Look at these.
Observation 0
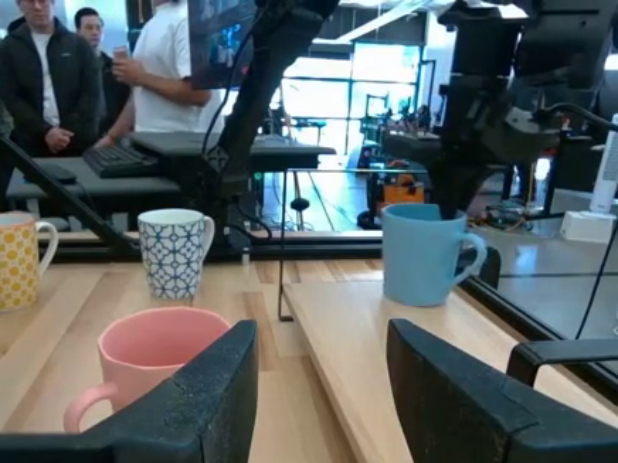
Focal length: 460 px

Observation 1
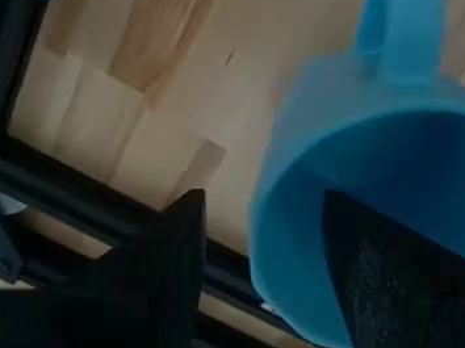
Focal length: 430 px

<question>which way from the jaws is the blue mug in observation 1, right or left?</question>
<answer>Right</answer>
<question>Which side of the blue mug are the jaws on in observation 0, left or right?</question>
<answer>Left</answer>
